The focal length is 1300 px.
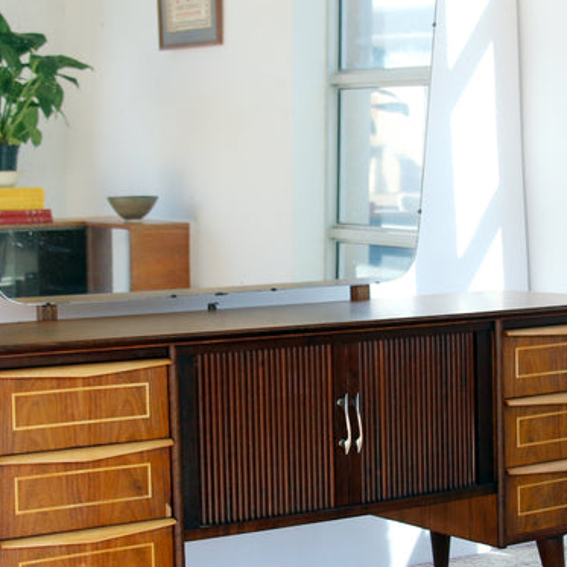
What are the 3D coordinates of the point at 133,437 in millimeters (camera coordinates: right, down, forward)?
(-256, 261, 2203)

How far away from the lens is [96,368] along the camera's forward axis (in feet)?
7.09

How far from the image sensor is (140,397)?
2.21 m

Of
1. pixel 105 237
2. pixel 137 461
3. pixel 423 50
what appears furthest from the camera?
pixel 423 50

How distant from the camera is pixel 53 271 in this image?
2.57 m

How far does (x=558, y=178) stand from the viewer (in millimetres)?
3514

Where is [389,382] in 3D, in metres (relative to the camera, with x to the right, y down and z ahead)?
(0.21, 0.19, 2.53)

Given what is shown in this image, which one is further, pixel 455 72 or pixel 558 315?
pixel 455 72

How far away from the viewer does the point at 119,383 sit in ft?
7.19

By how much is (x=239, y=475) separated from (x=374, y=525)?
3.32ft

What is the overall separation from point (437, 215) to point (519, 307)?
2.49 feet

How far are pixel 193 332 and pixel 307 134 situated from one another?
2.63 ft

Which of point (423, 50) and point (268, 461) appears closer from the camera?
point (268, 461)

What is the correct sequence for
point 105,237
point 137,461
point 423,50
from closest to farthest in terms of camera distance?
point 137,461
point 105,237
point 423,50

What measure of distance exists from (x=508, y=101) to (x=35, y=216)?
5.01ft

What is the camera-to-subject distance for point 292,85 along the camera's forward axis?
2903mm

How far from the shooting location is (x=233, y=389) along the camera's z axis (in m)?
2.34

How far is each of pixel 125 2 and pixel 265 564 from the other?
135cm

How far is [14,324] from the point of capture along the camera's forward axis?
98.3 inches

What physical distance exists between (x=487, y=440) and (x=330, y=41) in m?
0.97

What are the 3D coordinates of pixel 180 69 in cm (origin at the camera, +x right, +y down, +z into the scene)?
(-21, -44, 271)

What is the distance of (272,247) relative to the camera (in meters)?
2.88
